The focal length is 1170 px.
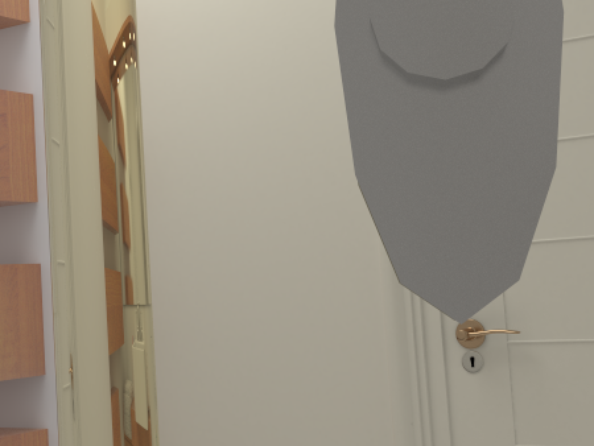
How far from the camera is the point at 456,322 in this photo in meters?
0.22

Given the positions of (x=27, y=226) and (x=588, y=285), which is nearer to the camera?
(x=588, y=285)

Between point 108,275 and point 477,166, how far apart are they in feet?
0.23

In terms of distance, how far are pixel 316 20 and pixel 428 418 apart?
8cm

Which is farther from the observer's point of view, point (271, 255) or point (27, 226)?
point (27, 226)

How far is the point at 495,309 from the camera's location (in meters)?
0.22

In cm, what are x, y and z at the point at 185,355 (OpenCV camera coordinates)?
(-2, 3, 22)

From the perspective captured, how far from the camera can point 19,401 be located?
260cm

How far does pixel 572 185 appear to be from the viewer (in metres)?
0.22

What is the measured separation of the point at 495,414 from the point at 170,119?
0.27ft

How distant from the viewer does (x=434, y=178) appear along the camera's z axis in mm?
212

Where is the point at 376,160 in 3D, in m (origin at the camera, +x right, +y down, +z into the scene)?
(0.01, -0.01, 0.21)

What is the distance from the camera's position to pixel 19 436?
247 cm

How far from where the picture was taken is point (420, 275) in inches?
8.3

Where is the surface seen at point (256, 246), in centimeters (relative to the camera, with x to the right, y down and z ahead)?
(-1, 0, 22)

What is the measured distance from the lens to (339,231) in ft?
0.72

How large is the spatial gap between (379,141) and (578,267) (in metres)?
0.04

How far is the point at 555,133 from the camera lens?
212 millimetres

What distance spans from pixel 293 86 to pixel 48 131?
1.9 inches

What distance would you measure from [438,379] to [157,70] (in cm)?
8
